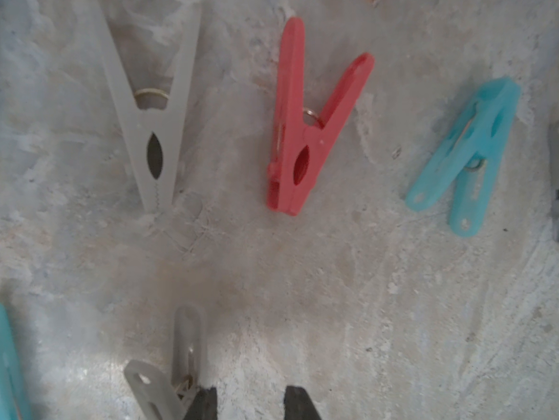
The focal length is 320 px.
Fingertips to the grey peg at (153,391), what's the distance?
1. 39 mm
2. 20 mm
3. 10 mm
1
